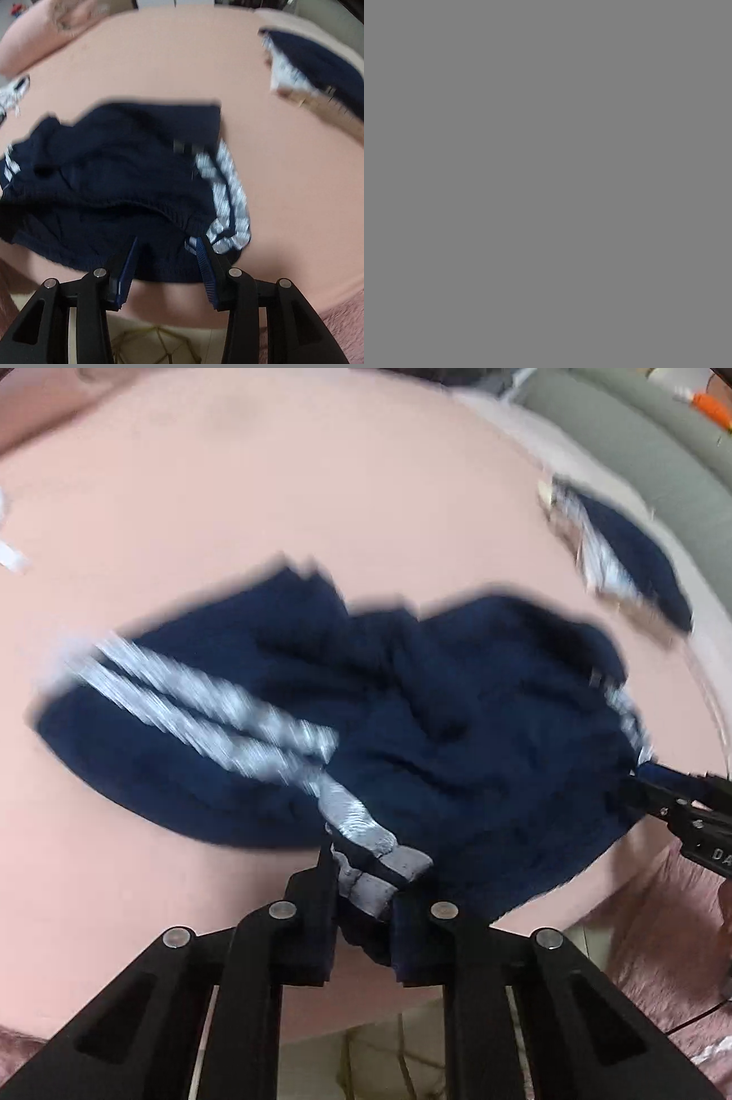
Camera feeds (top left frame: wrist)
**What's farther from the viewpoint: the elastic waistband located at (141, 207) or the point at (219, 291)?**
elastic waistband located at (141, 207)

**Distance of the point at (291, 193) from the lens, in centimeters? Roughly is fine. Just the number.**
16

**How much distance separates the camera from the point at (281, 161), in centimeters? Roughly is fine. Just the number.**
18

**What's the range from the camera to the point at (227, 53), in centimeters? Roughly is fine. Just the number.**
29

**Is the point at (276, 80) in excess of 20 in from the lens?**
no

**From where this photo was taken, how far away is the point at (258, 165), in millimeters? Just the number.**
176

